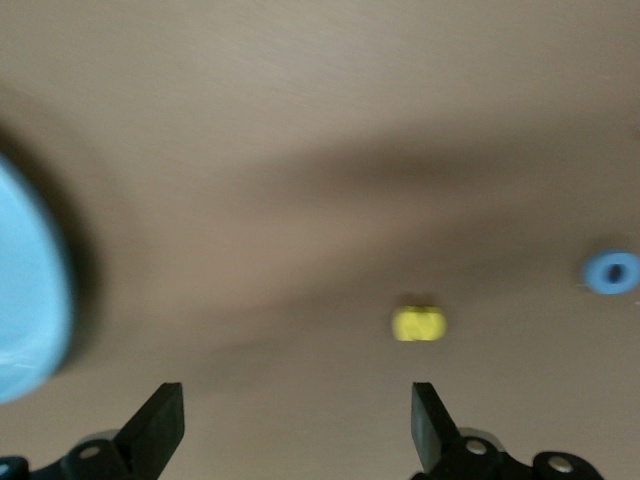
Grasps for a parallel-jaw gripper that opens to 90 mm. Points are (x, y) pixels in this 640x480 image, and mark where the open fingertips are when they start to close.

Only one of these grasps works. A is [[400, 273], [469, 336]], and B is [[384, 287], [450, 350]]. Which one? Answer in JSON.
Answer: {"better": "B", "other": "slips"}

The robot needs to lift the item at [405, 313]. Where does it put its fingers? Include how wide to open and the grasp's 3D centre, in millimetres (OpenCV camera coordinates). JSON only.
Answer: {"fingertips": [[417, 291], [420, 346]], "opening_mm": 37, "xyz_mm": [56, 44, 226]}

